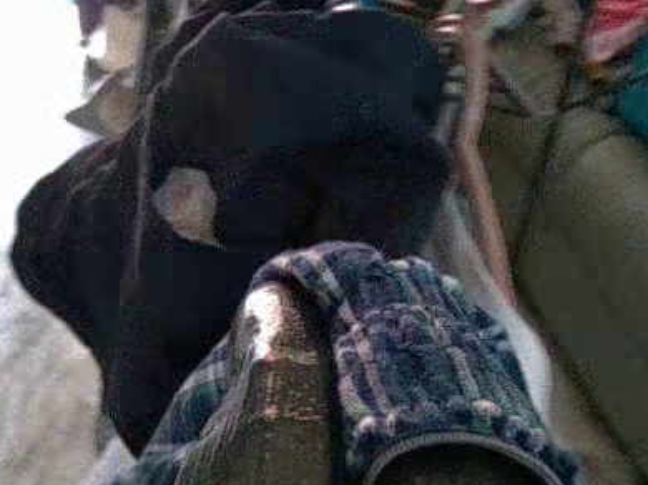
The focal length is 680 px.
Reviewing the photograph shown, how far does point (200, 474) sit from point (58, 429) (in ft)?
3.208

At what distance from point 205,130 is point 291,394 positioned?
23.2 centimetres

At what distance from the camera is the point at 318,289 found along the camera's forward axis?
8.0cm

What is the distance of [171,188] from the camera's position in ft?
0.929

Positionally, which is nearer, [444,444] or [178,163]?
[444,444]

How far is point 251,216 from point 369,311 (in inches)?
7.57

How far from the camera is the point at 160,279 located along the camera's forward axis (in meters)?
0.278

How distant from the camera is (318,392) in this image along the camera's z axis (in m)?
0.067

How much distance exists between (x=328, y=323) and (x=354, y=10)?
231 millimetres

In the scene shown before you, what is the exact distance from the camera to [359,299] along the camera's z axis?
0.077 m

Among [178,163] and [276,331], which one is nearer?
[276,331]

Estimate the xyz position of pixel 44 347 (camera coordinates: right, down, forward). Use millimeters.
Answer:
(-441, 167, 1037)

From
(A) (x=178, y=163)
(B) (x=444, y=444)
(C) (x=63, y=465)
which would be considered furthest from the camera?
(C) (x=63, y=465)

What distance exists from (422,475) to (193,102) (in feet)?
0.825

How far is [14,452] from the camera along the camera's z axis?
34.86 inches

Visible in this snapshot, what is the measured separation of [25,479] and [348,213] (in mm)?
800

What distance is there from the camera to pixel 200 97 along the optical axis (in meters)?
0.286

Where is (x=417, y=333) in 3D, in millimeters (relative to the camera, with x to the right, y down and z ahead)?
(10, 9, 70)

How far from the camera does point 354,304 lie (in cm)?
7.6

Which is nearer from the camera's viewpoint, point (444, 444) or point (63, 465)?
point (444, 444)

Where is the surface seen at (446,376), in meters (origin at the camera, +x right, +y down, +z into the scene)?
(0.012, 0.013, 0.065)

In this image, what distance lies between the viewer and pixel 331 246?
8.9cm

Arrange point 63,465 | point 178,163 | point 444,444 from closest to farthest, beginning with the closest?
point 444,444
point 178,163
point 63,465
